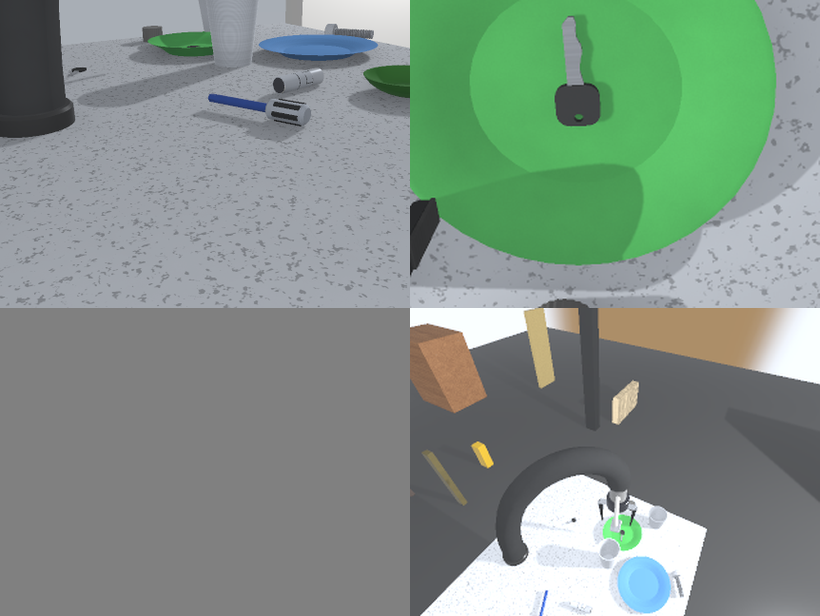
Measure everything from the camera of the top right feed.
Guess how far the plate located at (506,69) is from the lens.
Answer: 20.9 centimeters.
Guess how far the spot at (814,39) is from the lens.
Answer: 20.8 centimeters.
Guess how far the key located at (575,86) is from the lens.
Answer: 21.0 centimeters.
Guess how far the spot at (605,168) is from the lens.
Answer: 23.4 centimeters.
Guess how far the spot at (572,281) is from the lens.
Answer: 27.5 centimeters.
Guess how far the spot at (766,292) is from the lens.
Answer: 28.0 centimeters.
